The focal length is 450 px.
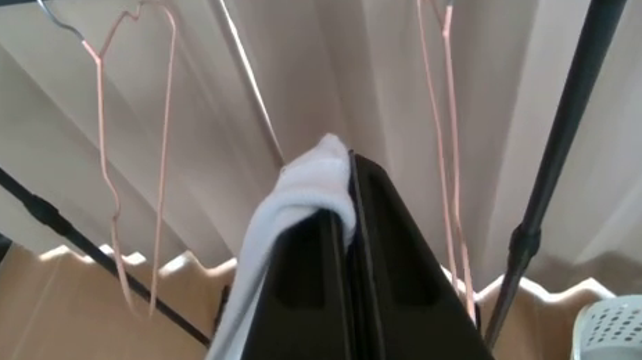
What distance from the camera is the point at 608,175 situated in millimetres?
867

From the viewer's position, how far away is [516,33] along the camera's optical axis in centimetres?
61.6

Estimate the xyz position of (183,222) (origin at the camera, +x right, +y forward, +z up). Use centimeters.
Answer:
(-40.2, 130.7, -12.2)

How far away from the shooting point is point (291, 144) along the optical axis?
35.04 inches

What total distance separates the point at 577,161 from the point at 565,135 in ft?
1.779

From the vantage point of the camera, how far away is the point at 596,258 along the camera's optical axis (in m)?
1.150

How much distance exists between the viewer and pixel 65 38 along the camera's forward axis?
73.6cm

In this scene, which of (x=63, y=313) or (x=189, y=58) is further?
(x=63, y=313)

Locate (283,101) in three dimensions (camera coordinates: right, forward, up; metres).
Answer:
(-0.068, 0.795, 0.137)

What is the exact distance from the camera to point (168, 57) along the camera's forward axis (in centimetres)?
74.5

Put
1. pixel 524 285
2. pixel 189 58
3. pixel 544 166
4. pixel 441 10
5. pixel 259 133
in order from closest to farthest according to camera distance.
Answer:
pixel 544 166 < pixel 441 10 < pixel 189 58 < pixel 259 133 < pixel 524 285

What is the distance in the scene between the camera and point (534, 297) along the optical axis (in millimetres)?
1363

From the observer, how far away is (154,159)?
1040 millimetres

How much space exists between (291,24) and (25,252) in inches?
68.58

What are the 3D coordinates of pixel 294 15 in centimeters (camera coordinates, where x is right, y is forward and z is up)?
(-4.0, 65.8, 23.7)

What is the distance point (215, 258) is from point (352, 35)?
106.8 cm

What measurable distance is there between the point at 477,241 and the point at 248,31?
75.0cm

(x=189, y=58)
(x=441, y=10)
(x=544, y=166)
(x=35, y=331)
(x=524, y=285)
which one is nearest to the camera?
(x=544, y=166)

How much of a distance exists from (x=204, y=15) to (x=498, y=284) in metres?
1.129

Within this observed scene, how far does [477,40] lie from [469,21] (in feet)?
0.114

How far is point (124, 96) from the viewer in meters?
0.826

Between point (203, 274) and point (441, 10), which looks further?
point (203, 274)
